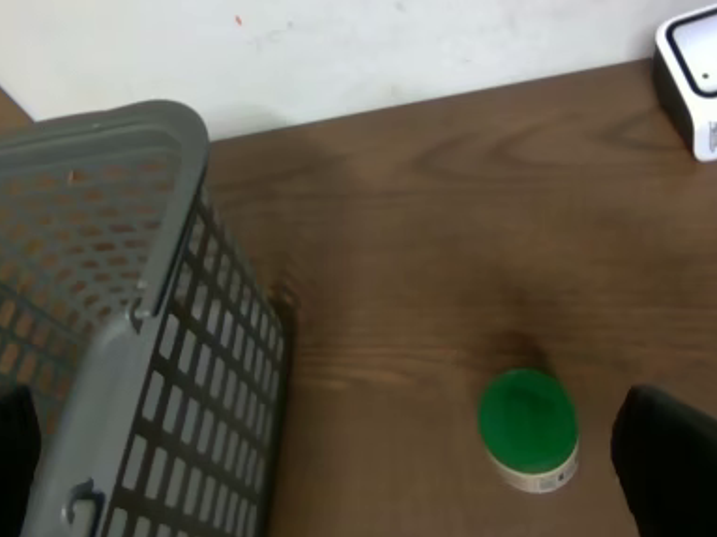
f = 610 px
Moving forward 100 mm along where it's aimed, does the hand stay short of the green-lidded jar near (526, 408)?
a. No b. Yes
b

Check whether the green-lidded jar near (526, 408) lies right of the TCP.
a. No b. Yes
b

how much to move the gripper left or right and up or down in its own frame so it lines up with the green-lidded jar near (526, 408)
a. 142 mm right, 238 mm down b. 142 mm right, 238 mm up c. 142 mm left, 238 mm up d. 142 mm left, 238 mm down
a

